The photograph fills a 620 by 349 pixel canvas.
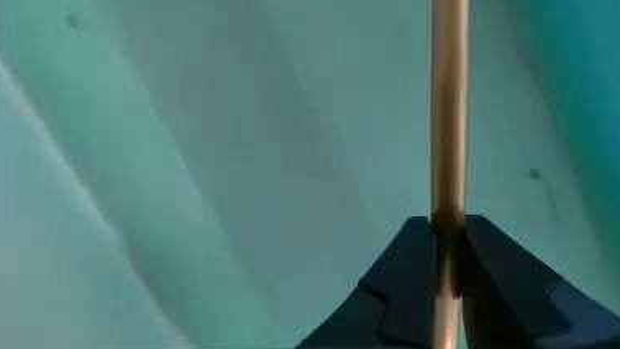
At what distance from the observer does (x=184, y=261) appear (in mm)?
138

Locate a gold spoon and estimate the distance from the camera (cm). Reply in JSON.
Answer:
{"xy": [450, 49], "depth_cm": 9.1}

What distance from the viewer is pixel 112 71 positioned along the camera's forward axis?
0.126 metres

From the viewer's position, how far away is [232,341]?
0.144 m

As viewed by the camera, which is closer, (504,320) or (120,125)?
(504,320)

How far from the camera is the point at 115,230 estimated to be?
13.6cm

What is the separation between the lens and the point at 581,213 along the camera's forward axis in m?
0.131

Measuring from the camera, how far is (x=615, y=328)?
58 millimetres

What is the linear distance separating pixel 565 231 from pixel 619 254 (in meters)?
0.015

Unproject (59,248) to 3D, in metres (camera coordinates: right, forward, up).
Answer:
(-0.058, 0.137, -0.017)

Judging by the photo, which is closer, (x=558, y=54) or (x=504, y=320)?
(x=504, y=320)

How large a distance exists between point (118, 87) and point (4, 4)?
28mm

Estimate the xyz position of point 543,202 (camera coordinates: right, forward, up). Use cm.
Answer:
(6.0, 13.1, -0.7)

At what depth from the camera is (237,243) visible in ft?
0.450

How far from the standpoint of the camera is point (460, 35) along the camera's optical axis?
91 mm

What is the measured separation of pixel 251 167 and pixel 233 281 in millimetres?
30

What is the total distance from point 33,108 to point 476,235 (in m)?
0.101

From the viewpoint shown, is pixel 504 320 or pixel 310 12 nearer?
pixel 504 320
